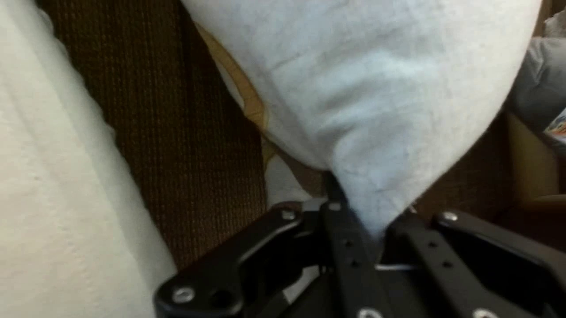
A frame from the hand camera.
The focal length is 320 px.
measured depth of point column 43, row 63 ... 12.7 cm
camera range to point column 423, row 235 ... 10.1 cm
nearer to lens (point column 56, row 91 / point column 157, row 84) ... point column 56, row 91
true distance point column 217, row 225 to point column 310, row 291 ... 18.6 cm
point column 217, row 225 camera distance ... 26.2 cm
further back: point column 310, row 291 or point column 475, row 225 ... point column 475, row 225
